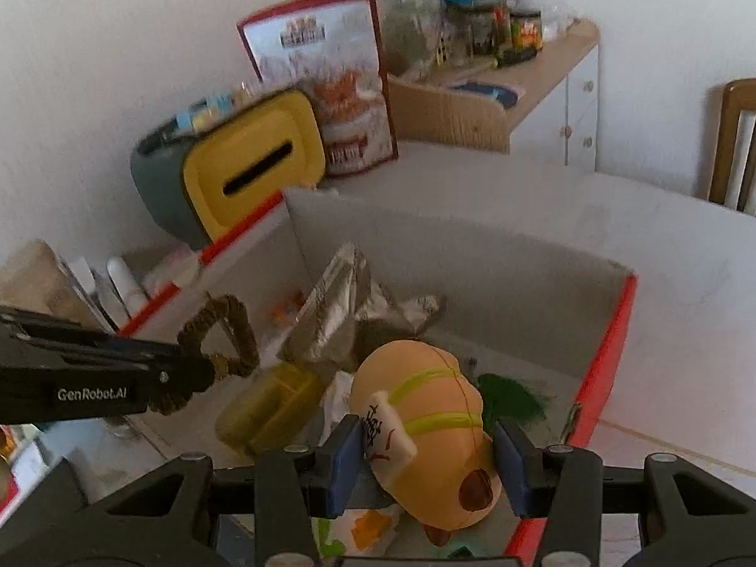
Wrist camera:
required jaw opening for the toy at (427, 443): 3.9cm.
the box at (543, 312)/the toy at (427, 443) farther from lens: The box.
